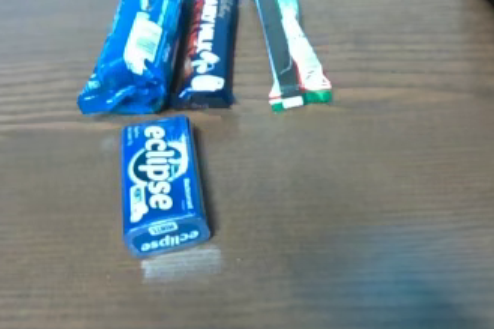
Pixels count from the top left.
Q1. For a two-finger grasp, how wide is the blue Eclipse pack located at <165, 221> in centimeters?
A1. 4

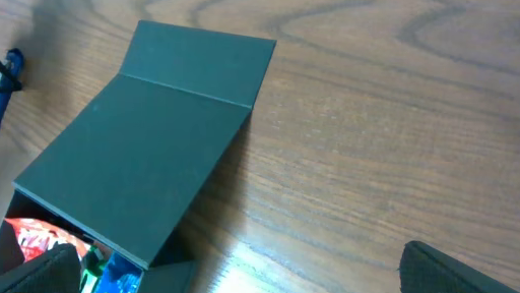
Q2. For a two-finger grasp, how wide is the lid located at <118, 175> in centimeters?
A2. 25

